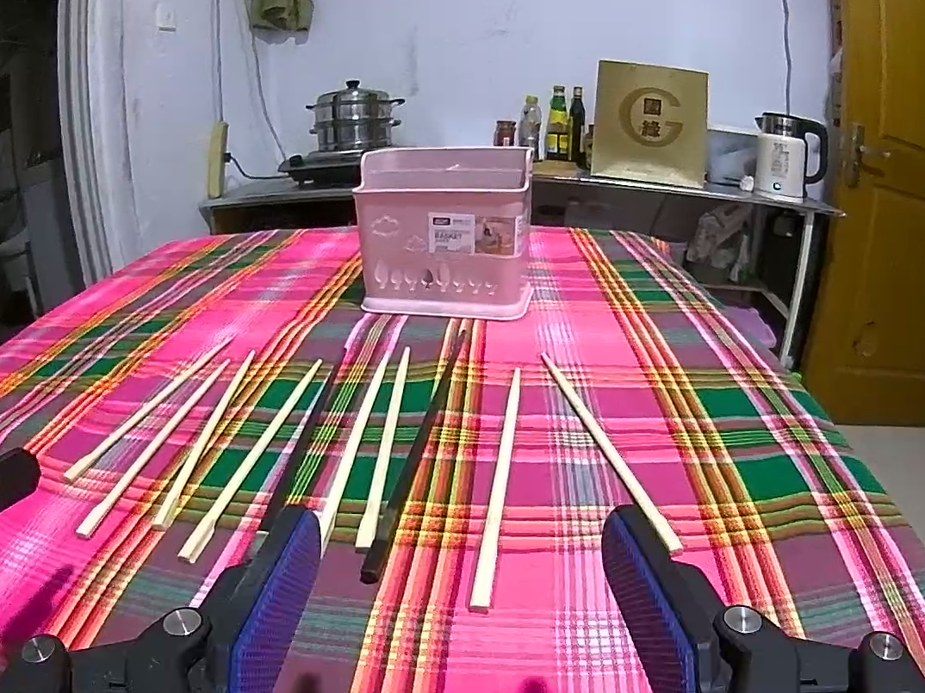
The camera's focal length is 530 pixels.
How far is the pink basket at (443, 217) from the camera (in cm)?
44.8
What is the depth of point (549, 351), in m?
0.383
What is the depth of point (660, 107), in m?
1.113
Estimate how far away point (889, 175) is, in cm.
107.7
